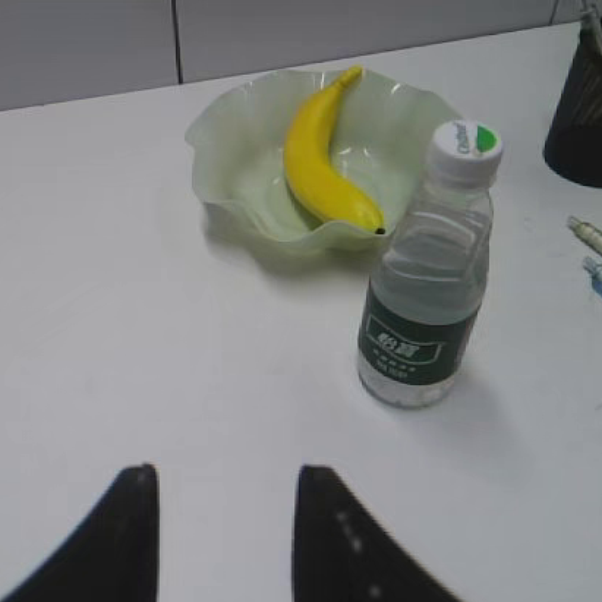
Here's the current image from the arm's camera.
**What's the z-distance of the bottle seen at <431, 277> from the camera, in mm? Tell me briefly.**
In camera coordinates, the bottle seen at <431, 277> has a depth of 330 mm.

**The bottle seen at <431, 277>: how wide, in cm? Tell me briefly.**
Side to side, the width of the bottle seen at <431, 277> is about 4.7 cm.

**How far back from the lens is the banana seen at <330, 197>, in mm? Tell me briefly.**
Along the camera's viewing axis, the banana seen at <330, 197> is 494 mm out.

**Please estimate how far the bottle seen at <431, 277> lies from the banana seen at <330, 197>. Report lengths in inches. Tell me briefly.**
The distance from the bottle seen at <431, 277> to the banana seen at <330, 197> is 7.0 in.

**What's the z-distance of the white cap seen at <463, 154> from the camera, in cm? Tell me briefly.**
The depth of the white cap seen at <463, 154> is 28.9 cm.

